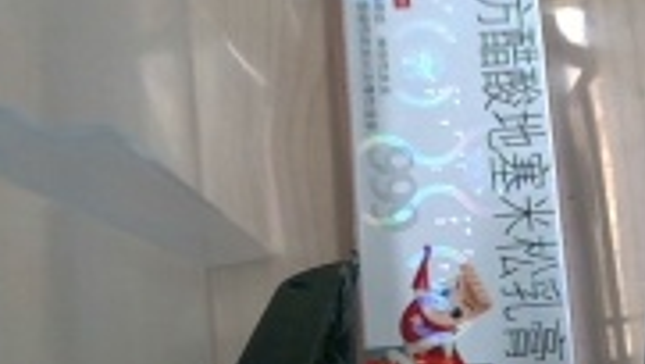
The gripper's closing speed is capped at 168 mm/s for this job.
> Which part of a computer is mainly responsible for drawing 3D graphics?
The graphics card (GPU)
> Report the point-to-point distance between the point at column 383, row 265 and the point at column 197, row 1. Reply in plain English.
Roughly 0.086 metres.
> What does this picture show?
It shows a close-up of a white medicine carton with Chinese writing and a cartoon figure, with a dark object next to it at the bottom.
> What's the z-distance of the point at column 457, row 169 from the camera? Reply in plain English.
About 0.148 metres.
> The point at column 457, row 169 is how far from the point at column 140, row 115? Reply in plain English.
About 0.081 metres.
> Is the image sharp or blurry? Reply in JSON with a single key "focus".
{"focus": "blurry"}
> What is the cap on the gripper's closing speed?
The gripper's closing speed is capped at 168 mm/s.
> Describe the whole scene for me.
A white carton with large dark Chinese characters, shiny holographic patterns and a colorful cartoon figure stands out on the right side. A dark object, possibly part of the gripper, pokes in from the bottom edge beside it. The surroundings are pale beige and grey, with some glossy reflections.
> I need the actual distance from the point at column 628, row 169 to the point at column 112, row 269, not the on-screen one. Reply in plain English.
Approximately 0.120 metres.
